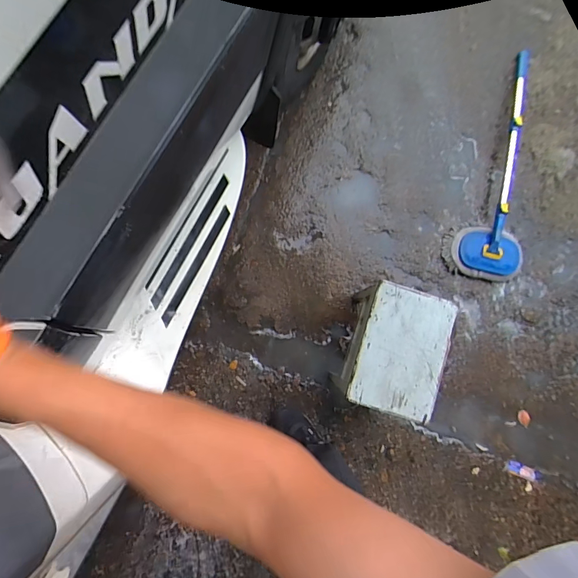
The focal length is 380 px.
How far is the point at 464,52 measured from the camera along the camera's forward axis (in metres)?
1.438

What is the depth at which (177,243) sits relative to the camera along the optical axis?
92.3 cm

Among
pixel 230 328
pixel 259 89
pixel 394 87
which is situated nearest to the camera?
pixel 259 89

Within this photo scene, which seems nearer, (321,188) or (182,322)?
(182,322)

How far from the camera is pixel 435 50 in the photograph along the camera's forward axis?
4.734ft

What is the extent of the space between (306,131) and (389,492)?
49.64 inches

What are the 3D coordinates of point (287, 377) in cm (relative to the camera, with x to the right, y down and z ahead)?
(-0.5, 29.4, 125.9)

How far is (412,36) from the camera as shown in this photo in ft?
4.725

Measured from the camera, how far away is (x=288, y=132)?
1361mm

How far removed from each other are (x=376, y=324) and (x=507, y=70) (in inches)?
46.58

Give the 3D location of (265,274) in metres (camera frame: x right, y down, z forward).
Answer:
(-0.079, -0.049, 1.295)

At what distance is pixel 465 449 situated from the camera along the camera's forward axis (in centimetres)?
125.9

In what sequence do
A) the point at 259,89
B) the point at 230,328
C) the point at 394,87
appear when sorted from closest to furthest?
the point at 259,89, the point at 230,328, the point at 394,87

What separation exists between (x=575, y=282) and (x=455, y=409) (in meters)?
0.611

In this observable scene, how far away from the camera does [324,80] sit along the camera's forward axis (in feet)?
4.552

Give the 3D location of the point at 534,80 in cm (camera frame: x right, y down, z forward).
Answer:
(95.3, -80.9, 147.0)

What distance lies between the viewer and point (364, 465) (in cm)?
123.2

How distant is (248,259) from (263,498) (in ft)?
3.469

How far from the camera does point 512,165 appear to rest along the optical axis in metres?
1.329

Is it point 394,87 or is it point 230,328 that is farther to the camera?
point 394,87

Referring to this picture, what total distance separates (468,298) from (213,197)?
0.913m

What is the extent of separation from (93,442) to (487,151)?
5.048 feet

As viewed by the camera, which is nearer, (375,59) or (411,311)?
(411,311)
